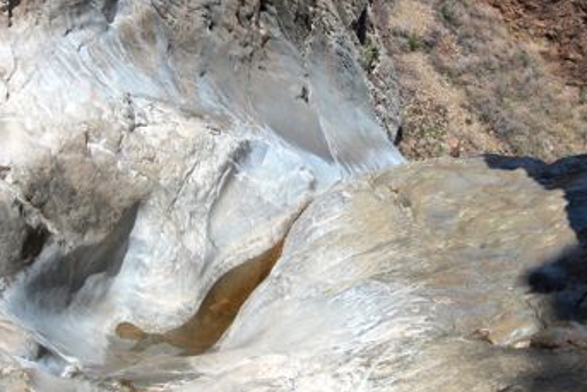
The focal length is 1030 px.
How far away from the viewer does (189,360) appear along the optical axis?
24.4 ft

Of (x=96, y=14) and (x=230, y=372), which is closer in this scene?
(x=230, y=372)

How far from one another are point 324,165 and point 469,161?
201 centimetres

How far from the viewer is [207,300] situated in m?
9.47

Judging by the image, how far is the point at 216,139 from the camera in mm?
10428

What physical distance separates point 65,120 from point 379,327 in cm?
344

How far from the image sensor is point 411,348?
6906mm

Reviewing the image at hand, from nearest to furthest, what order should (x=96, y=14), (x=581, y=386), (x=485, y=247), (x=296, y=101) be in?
1. (x=581, y=386)
2. (x=485, y=247)
3. (x=96, y=14)
4. (x=296, y=101)

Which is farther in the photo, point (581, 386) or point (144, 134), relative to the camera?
point (144, 134)

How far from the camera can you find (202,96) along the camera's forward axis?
11347 mm

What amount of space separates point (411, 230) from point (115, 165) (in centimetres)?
271

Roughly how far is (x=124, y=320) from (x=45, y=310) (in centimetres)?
89

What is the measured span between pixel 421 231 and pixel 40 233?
324 cm

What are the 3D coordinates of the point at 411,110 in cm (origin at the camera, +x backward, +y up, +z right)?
(-1970, 165, 228)

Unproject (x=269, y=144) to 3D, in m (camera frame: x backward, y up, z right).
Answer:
(-11.42, 0.57, -0.26)

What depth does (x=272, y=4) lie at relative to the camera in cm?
1403

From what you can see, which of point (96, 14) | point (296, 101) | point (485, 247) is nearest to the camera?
point (485, 247)

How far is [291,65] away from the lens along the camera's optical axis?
45.2 feet

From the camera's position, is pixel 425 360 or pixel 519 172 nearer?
pixel 425 360

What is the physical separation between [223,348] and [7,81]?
9.57 feet

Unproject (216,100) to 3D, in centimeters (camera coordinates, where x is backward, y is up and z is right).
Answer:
(-1154, 107, -86)

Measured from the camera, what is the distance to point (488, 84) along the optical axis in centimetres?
2157

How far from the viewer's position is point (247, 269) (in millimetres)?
9893
